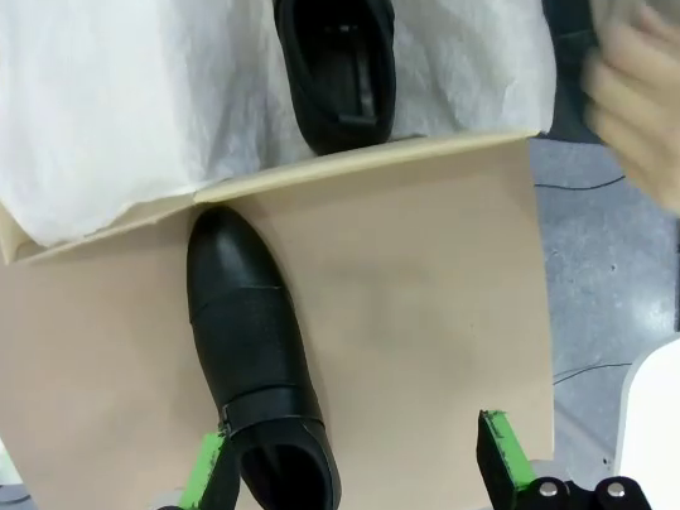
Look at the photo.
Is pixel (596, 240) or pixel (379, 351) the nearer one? Pixel (379, 351).
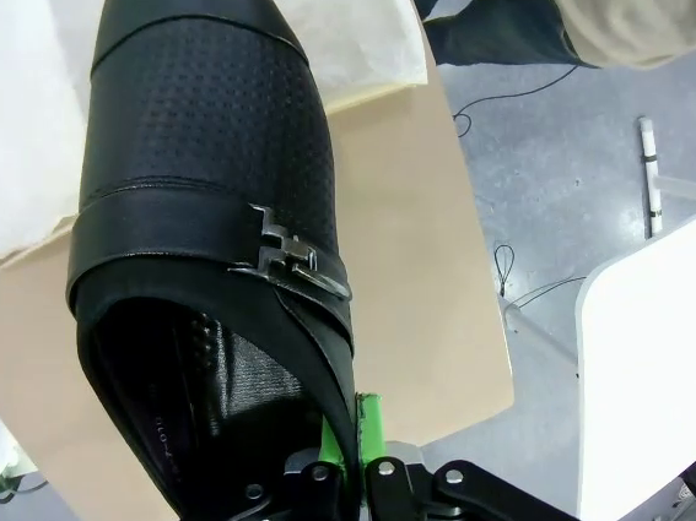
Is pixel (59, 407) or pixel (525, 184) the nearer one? Pixel (59, 407).
